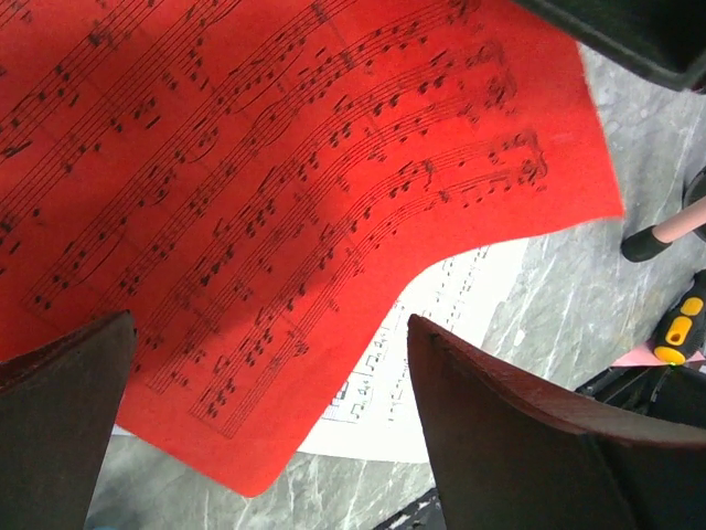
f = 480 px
**In 'the white page at (368, 427) is ___ the camera than the red page at (209, 165)', which phrase, closer to or farther from, would make the sentence right? Answer in JSON.**
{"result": "farther from"}

**Which side edge of the image does the white page at (368, 427) manage to be nearer to than the red page at (209, 165), right or left? Answer in JSON.**
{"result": "right"}

**Which horizontal direction in the camera image points from the red page at (209, 165) toward the white page at (368, 427): right or left? Answer in JSON.**
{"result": "right"}

